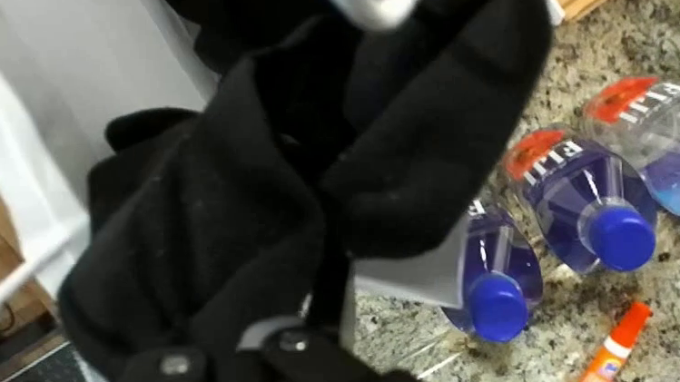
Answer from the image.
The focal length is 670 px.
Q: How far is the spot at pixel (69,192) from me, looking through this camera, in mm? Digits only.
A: 201
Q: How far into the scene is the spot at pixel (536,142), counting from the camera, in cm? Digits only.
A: 44.8
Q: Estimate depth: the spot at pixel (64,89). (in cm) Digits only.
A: 24.3
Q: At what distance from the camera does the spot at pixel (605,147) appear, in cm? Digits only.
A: 41.0
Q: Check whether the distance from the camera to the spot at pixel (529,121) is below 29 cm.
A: No
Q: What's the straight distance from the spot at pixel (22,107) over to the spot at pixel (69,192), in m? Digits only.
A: 0.028
